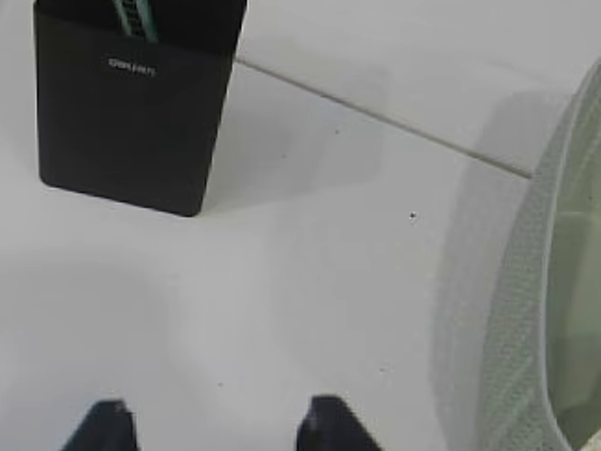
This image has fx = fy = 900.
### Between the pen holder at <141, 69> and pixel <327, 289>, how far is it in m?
About 0.129 metres.

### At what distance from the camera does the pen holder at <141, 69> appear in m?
About 0.332 metres.

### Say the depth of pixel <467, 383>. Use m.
About 0.384 metres.

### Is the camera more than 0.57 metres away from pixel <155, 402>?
No.

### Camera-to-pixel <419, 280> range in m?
About 0.410 metres.

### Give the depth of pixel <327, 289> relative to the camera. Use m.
About 0.397 metres.

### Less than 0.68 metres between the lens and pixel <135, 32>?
Yes.

